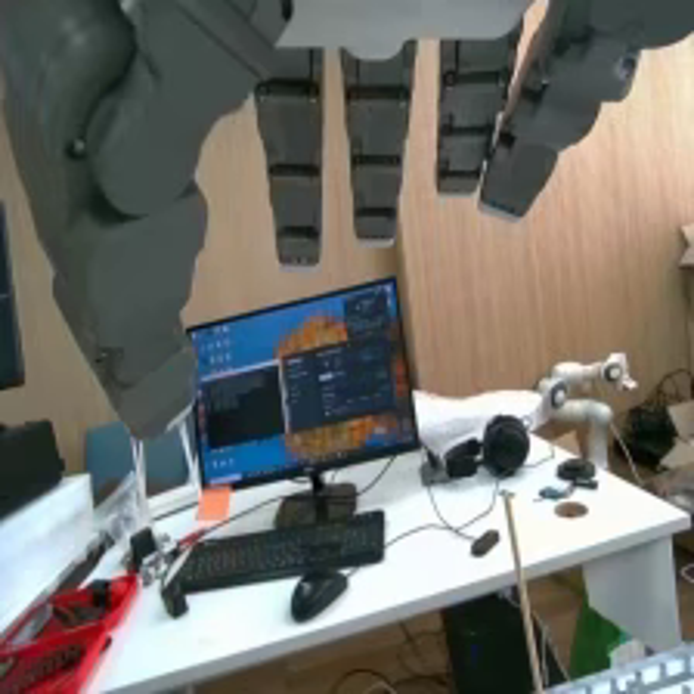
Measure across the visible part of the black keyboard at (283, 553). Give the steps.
Actual size ≈ 41.8 cm
Opposite edges: (182, 571), (383, 536)
Size in pixels = √((383 − 182)² + (571 − 536)²) = 204 px
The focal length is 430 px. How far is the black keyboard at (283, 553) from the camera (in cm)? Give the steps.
Depth = focal length × actual size / size in pixels = 430 × 41.8 / 204 = 88.1 cm
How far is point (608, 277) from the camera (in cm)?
274.5
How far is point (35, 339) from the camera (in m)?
2.54
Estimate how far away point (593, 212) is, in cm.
272.0
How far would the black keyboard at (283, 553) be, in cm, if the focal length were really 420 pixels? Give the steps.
Depth = focal length × actual size / size in pixels = 420 × 41.8 / 204 = 86.1 cm
